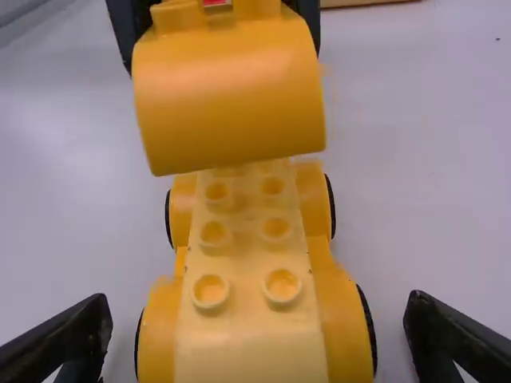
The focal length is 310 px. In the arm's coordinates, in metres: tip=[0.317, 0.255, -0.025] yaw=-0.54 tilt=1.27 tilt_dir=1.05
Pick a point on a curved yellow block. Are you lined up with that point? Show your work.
Curved yellow block: pixel (227, 96)
Spot straight below the gripper: (258, 309)
Error right in the image ≈ -0.002 m
Error up in the image ≈ 0.005 m
Image right, in the arm's axes = (cos(yaw), sin(yaw)) = (cos(-0.54), sin(-0.54)) = (0.858, -0.514)
Image up, in the arm's axes = (-sin(yaw), cos(yaw)) = (0.514, 0.858)
Move = error right × image right + error up × image up = -0.002 × (0.858, -0.514) + 0.005 × (0.514, 0.858) = (0.001, 0.005) m
Target = tip + move = (0.317, 0.255) + (0.001, 0.005) = (0.318, 0.260) m
Distance to move = √(0.001² + 0.005²) = 0.005 m
Lined up (within 0.02 m)? 0.005 < 0.02, so yes
